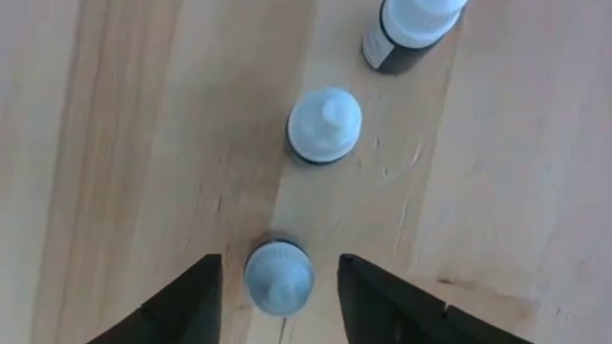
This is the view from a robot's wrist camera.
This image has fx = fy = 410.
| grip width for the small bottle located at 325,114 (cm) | 2 |
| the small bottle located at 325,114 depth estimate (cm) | 9 |
